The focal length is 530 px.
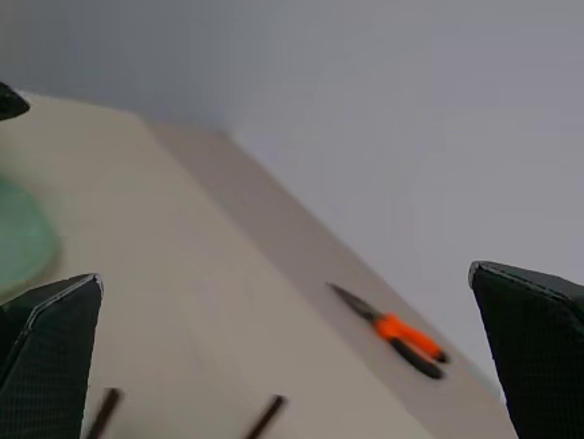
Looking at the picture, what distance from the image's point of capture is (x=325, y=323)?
565 mm

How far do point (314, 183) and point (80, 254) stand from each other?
421mm

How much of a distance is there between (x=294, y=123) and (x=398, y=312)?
12.51 inches

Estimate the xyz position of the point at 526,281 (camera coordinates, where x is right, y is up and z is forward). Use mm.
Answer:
(37, -10, 89)

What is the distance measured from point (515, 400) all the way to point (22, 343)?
0.08 meters

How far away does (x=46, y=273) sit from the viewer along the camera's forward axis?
0.39 metres

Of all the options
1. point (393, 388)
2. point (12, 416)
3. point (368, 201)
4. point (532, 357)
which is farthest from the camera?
point (368, 201)

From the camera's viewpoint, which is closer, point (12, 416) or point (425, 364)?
point (12, 416)

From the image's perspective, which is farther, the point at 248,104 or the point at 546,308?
the point at 248,104

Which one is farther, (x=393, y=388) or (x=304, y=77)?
(x=304, y=77)

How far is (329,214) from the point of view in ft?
2.54

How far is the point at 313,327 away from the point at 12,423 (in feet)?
1.62

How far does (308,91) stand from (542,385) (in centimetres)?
74.5

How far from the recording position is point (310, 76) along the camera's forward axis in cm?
79.3

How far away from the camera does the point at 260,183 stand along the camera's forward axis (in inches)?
32.45

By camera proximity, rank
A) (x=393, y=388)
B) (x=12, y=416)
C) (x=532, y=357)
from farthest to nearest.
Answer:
(x=393, y=388)
(x=532, y=357)
(x=12, y=416)

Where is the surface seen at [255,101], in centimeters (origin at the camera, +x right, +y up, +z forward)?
(-5.9, 18.3, 84.6)

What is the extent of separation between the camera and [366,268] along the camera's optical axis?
2.437 ft

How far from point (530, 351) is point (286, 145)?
29.33 inches

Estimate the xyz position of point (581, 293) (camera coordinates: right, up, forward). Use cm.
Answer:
(4.2, -1.1, 8.1)

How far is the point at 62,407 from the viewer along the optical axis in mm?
75

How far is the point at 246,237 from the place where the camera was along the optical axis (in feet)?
2.11

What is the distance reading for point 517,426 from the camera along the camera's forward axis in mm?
90
